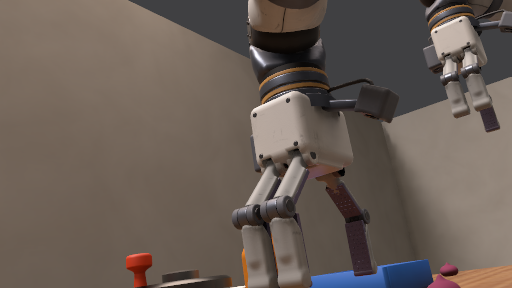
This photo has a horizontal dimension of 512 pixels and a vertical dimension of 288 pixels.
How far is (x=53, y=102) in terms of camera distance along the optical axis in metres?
1.54

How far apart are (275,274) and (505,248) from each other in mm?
3844

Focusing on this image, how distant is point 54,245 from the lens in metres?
1.39

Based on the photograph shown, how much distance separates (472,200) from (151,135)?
3006mm

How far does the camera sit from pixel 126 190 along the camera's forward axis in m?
1.67

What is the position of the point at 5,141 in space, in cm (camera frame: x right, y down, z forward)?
(-81.7, -0.8, 137.0)

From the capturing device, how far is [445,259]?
12.217 feet

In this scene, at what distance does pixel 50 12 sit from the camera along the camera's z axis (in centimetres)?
165.0

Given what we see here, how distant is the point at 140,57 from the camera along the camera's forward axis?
6.407ft

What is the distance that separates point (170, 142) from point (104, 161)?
36.7 centimetres

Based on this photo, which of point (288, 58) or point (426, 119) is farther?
point (426, 119)

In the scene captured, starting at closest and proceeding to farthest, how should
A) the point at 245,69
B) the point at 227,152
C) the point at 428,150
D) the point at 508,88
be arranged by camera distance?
the point at 227,152
the point at 245,69
the point at 508,88
the point at 428,150

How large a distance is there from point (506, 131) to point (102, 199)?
11.095ft

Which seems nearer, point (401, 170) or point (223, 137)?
point (223, 137)

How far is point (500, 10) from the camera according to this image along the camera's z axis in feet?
1.95

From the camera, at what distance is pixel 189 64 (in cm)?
221.2

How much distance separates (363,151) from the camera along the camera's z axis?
3.70m

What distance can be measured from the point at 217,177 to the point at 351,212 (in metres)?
1.75

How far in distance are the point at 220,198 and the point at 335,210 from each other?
117.0 cm

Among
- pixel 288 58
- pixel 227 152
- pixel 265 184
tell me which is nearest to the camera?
pixel 265 184

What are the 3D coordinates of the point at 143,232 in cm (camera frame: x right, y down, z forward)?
(-44.9, 35.3, 167.5)

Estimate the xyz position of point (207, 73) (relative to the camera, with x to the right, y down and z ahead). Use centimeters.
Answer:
(-26.6, -38.7, 230.8)

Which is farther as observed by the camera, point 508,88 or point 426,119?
point 426,119
